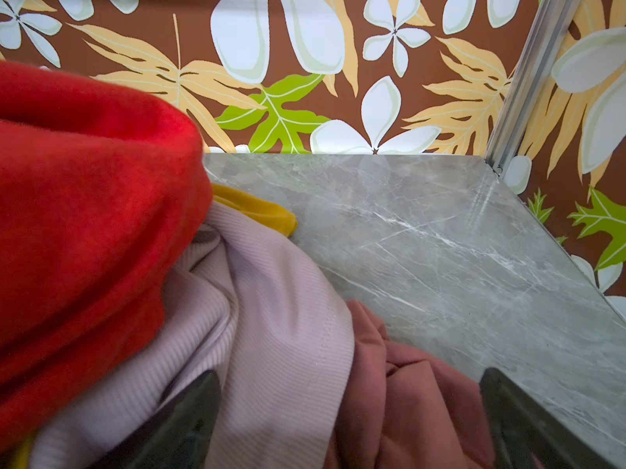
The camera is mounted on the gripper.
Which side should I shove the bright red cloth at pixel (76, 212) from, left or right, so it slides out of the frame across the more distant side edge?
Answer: left
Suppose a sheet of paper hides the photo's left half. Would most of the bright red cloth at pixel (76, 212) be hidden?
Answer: yes
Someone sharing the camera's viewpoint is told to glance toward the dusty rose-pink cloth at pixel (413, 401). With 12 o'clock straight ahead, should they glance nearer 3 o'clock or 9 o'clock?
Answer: 3 o'clock
